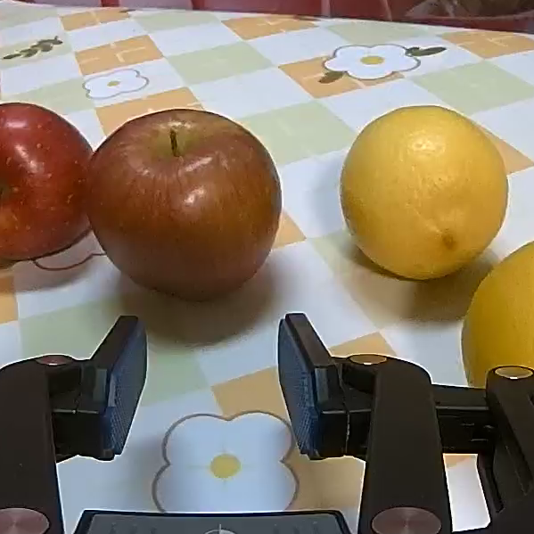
the red apple @ x=180, y=192 depth (from camera): 20.0 cm
required jaw opening for the red apple @ x=180, y=192: 6.3 cm
